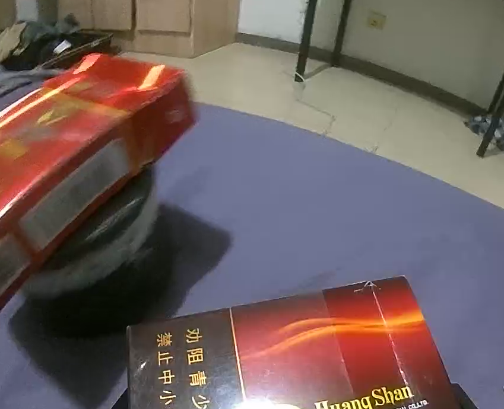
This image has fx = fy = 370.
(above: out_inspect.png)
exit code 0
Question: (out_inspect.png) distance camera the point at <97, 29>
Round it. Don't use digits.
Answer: One hundred eighty-nine centimetres

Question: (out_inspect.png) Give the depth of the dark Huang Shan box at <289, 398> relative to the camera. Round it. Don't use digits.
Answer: Seven centimetres

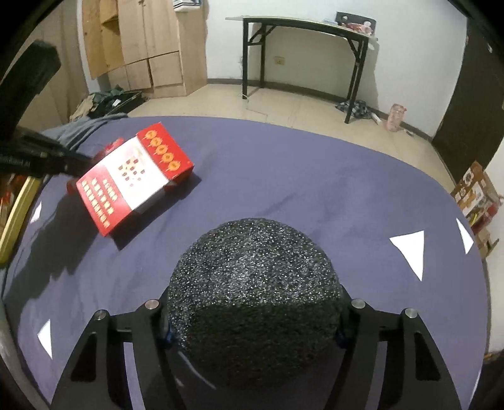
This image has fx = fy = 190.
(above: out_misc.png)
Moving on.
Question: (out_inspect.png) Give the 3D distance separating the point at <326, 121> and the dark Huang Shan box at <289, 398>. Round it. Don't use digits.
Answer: One hundred thirty-eight centimetres

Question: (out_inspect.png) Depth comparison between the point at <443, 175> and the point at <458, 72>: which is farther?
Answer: The point at <458, 72>

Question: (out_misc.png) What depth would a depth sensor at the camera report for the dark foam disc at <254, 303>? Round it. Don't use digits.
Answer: Seven centimetres

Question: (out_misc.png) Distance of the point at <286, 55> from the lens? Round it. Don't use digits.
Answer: One hundred thirty-seven centimetres

